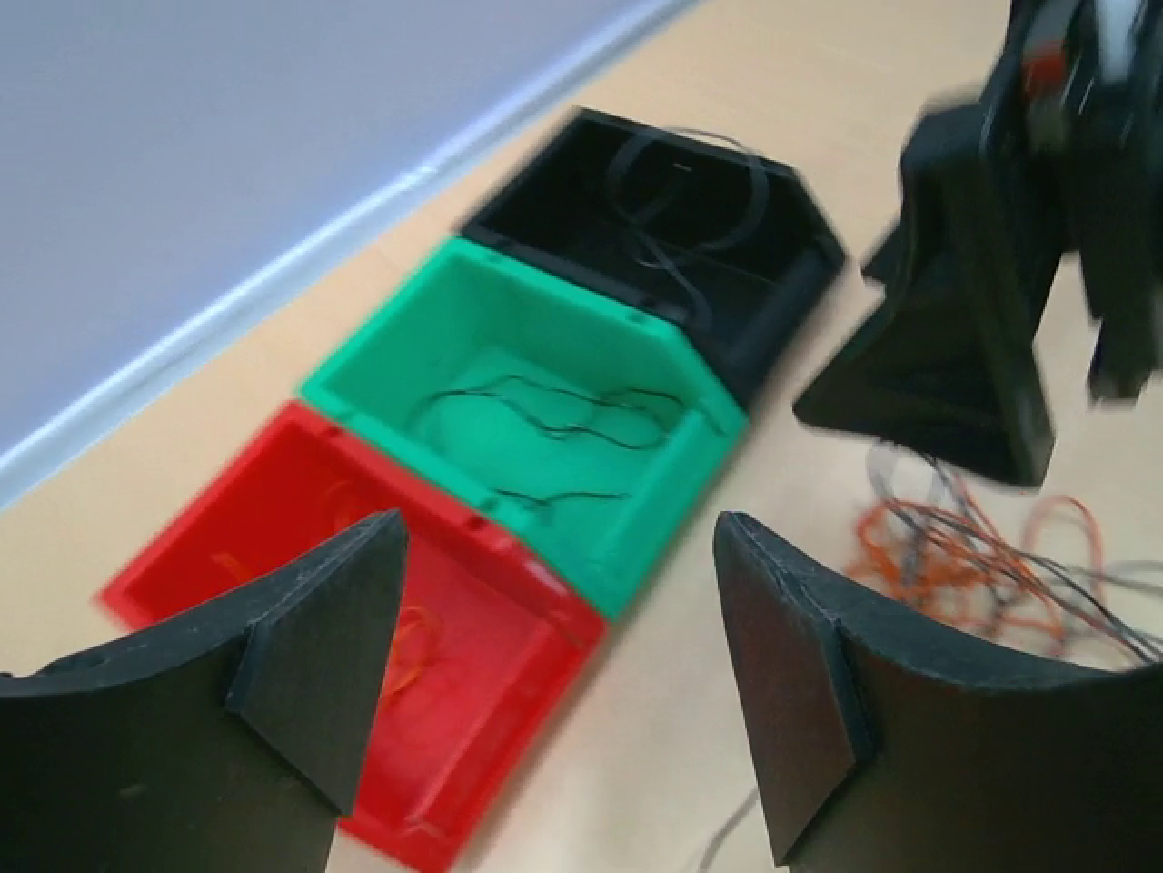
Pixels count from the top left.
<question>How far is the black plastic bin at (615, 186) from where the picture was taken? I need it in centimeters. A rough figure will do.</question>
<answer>43 centimeters</answer>
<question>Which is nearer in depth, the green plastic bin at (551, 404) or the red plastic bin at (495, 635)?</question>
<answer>the red plastic bin</answer>
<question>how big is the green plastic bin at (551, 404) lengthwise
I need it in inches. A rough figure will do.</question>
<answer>7 inches</answer>
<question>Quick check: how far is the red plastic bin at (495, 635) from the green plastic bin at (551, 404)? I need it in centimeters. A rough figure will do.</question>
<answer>13 centimeters</answer>
